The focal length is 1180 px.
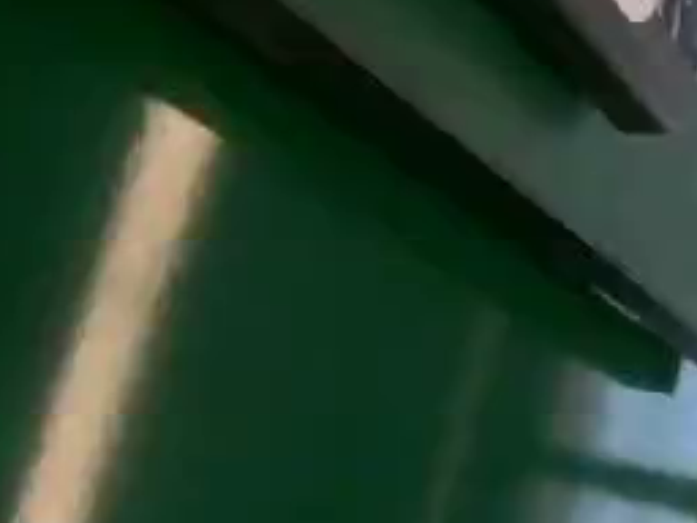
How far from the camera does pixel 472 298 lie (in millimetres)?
529

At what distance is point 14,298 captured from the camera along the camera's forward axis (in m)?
0.35

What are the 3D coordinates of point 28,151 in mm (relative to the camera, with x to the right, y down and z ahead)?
(-91, -31, 351)

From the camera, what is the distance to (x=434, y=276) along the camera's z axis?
1.658 ft

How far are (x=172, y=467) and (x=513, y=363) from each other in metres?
0.21

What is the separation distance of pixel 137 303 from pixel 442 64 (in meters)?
0.13

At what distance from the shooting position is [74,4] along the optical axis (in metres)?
0.36

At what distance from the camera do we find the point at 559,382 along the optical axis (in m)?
0.60

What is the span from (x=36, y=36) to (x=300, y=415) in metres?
0.18

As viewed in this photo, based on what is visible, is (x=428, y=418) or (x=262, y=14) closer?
(x=262, y=14)

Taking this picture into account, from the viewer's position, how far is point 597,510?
2.149 ft

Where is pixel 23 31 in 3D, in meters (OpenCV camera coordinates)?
(-0.091, -0.064, 0.345)

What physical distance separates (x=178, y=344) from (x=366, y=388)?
10.4 centimetres

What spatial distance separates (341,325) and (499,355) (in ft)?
0.37

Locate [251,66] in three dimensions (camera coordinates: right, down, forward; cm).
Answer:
(-3.2, -6.6, 40.9)

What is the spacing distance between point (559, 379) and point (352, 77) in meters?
0.27

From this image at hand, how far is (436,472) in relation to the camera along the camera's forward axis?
1.734 ft

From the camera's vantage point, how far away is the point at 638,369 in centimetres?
66.7

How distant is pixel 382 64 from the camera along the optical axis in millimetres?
380
